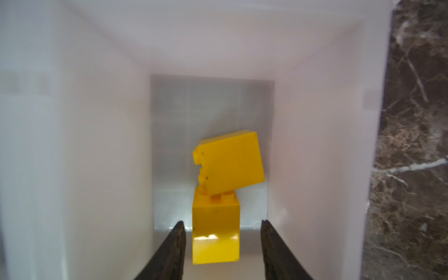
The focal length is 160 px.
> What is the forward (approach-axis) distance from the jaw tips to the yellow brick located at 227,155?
2 cm.
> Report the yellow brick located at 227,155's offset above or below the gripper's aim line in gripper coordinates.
Up by 4 cm.
